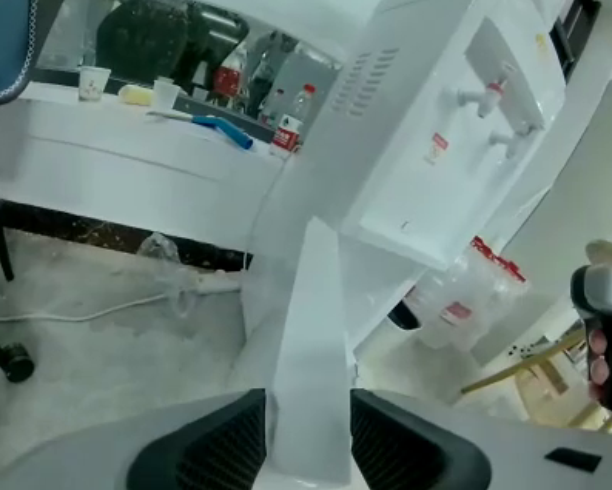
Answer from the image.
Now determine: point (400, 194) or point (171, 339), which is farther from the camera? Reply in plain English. It would be point (171, 339).
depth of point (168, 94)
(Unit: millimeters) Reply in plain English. Roughly 496 mm.
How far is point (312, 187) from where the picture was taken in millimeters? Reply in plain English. Somewhere near 403 mm.
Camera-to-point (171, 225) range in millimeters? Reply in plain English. It's 598 mm away.
